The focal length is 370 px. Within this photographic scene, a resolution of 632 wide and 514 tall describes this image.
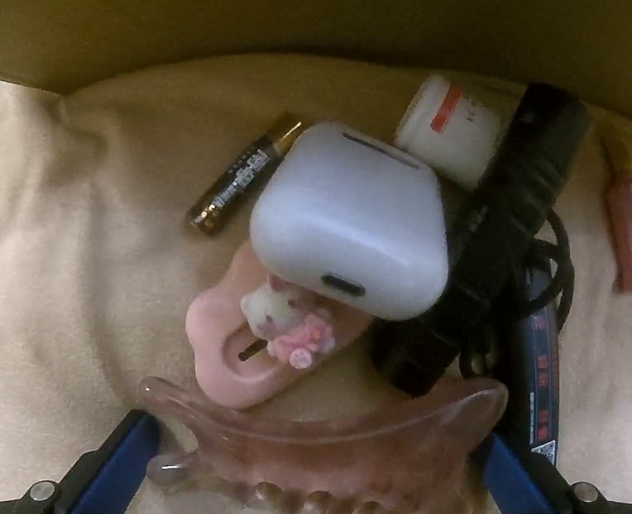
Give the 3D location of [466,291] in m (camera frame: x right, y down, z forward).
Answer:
(0.034, 0.007, 0.079)

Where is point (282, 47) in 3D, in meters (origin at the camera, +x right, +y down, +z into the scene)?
(-0.010, -0.065, 0.100)

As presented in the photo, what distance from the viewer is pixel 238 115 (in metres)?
0.098

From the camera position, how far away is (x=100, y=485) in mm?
62

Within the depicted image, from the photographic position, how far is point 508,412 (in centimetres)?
8.3

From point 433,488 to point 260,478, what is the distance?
1.90 inches

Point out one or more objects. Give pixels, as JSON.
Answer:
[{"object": "white earbud case", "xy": [349, 220]}]

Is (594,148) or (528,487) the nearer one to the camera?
(528,487)

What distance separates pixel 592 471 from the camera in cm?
8.3

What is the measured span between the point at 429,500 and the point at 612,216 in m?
0.109

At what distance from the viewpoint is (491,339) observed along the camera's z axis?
0.285 feet

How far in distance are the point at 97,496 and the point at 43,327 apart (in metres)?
0.058

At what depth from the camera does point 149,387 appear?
0.088 metres

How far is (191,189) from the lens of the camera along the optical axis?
0.315ft

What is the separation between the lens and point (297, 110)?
97mm

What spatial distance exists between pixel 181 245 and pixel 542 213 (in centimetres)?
9.1

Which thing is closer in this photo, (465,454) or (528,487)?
(528,487)
